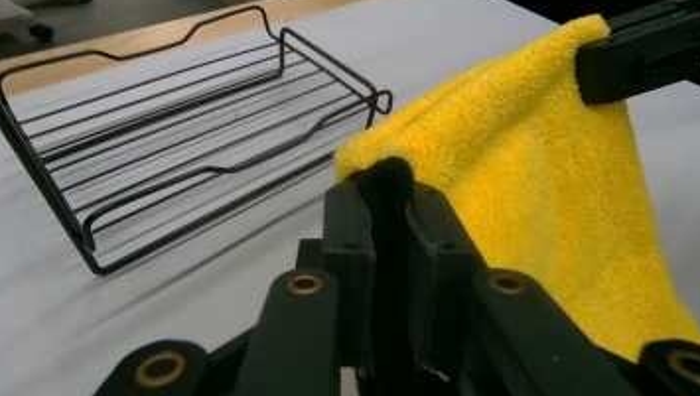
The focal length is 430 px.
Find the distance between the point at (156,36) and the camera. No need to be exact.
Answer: Close to 43 cm.
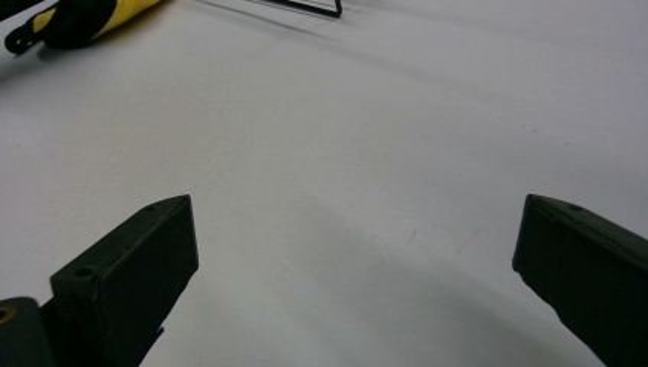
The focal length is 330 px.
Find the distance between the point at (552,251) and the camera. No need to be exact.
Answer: Close to 8 cm.
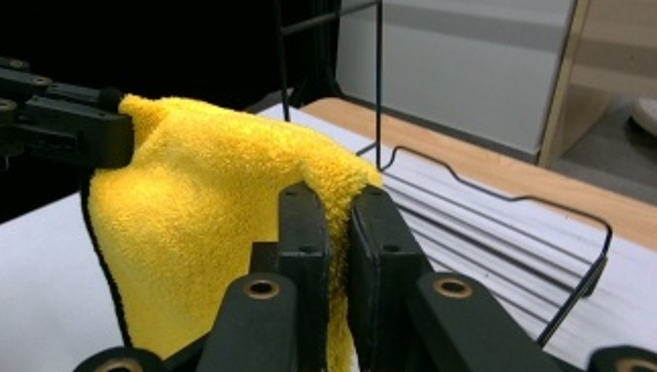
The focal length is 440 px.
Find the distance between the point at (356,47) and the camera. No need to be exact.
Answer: Close to 173 cm.
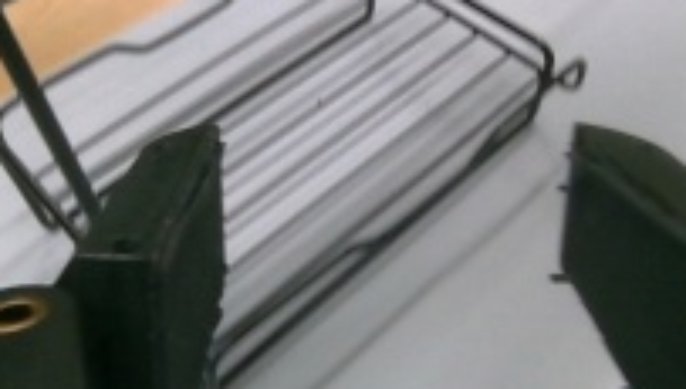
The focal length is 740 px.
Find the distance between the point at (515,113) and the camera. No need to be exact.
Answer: Close to 35 cm.
